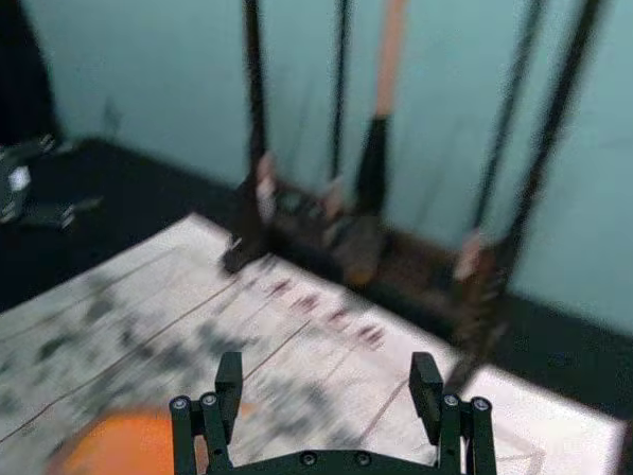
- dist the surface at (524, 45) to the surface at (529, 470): 10.4 inches.
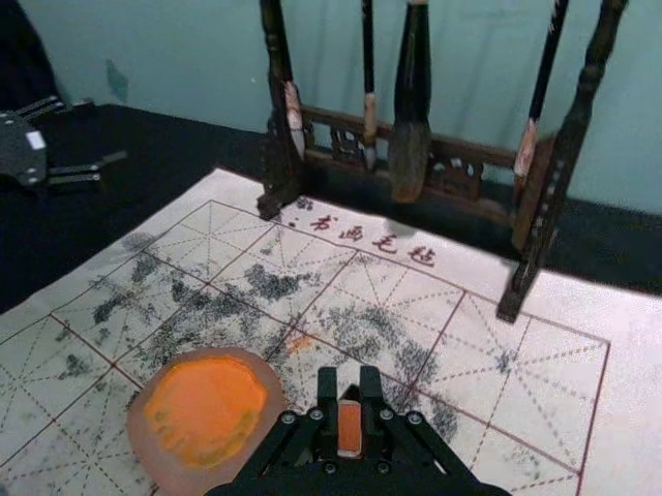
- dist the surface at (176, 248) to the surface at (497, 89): 13.6 inches.
